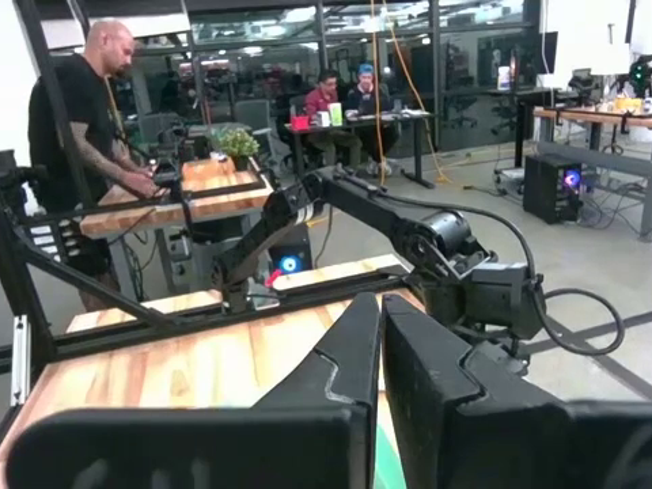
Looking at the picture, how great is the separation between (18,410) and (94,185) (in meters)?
1.49

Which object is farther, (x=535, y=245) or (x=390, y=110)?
(x=390, y=110)

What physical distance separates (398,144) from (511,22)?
1782mm

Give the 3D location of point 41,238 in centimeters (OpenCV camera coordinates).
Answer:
(-113.5, -2.4, 180.3)

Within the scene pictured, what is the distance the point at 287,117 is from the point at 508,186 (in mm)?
2423

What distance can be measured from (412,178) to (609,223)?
2.21 m

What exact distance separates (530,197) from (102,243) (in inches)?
126.96

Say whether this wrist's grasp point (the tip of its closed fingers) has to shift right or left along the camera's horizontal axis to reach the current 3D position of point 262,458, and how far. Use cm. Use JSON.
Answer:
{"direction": "left", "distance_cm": 2.0}

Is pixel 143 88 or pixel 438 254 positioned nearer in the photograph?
pixel 438 254

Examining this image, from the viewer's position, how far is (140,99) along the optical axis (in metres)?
4.37

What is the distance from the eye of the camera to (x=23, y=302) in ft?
2.60

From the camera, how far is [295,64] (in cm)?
468.2

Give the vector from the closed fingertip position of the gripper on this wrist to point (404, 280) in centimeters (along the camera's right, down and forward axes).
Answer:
(15.6, 6.0, 85.2)

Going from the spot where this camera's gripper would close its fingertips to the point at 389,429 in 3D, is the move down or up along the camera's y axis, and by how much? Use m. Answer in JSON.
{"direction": "down", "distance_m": 0.235}

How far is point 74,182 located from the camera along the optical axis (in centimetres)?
190.2

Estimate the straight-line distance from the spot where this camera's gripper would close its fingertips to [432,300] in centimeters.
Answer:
41.6

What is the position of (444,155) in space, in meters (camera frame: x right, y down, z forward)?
(1.426, -1.066, 5.246)

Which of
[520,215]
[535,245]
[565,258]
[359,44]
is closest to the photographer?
[565,258]

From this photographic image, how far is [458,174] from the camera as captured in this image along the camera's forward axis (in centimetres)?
505.6

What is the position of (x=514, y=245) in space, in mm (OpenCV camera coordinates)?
(1365, 5, 3153)

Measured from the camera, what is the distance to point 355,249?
11.140 feet

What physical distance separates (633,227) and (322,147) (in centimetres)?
295.9

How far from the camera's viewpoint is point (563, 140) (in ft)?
11.88

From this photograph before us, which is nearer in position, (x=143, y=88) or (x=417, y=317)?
(x=417, y=317)

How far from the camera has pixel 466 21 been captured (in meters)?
4.68

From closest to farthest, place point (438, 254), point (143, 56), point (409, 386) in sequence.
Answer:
point (409, 386)
point (438, 254)
point (143, 56)

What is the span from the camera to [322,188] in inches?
24.11
